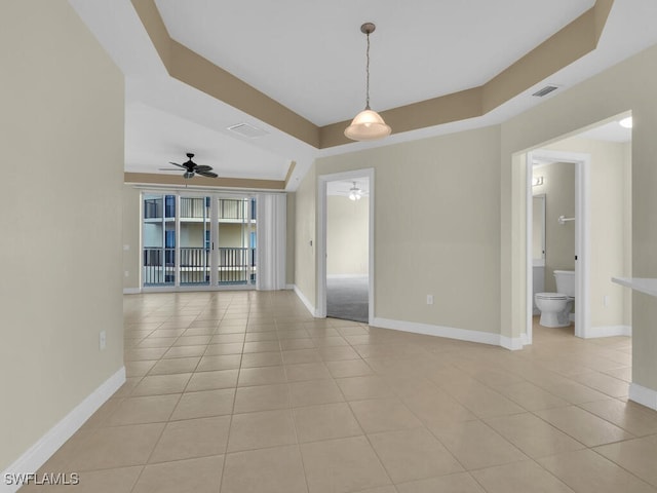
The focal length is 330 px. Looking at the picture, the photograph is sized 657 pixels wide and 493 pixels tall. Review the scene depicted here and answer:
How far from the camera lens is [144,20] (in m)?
2.03

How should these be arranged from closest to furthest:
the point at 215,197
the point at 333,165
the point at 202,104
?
the point at 202,104, the point at 333,165, the point at 215,197

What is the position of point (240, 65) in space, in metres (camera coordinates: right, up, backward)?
(-0.81, 1.67, -3.01)

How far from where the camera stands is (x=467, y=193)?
3873mm

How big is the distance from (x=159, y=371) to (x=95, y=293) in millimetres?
1052

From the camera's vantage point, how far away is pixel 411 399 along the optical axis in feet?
7.86

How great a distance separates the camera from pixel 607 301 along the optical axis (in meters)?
4.15

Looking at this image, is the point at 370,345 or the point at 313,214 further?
the point at 313,214

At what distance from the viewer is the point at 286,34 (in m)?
2.55

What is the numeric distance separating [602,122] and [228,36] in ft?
9.91

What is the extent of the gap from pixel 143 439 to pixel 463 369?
254 centimetres

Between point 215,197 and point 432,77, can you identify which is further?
point 215,197

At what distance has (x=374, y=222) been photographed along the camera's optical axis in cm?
457

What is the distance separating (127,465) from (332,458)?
104 centimetres

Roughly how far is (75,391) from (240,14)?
270 cm

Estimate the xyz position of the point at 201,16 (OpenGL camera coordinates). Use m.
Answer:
(-0.91, 1.64, -2.34)

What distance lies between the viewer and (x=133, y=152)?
6.02m

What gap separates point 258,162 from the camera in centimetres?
665

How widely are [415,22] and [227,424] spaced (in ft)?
10.1

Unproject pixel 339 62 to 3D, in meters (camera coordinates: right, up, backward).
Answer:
(0.10, 1.66, -2.95)

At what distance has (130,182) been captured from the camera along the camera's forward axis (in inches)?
281

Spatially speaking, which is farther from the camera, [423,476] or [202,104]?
[202,104]

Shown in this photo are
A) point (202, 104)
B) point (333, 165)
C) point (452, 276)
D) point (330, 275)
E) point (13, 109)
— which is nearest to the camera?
point (13, 109)
